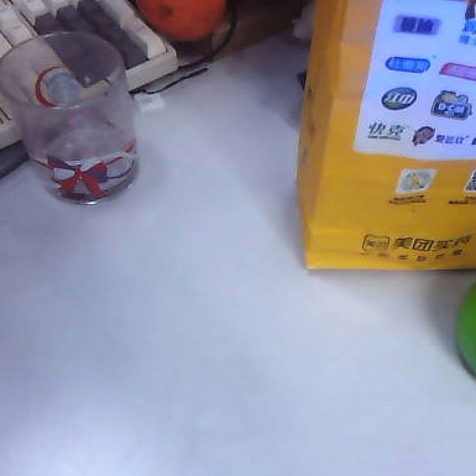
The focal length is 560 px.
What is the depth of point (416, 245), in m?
0.374
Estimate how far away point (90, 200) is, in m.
0.414
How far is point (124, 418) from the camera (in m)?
0.332
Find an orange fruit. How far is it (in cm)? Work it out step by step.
Position in the image: (183, 19)
Endpoints: (148, 20), (220, 20)
Size in pixels = 220 - 148 = 72 px
True size ≈ 5.9 cm
Depth = focal length · true size / size in pixels = 560 · 5.9 / 72 = 45.9 cm
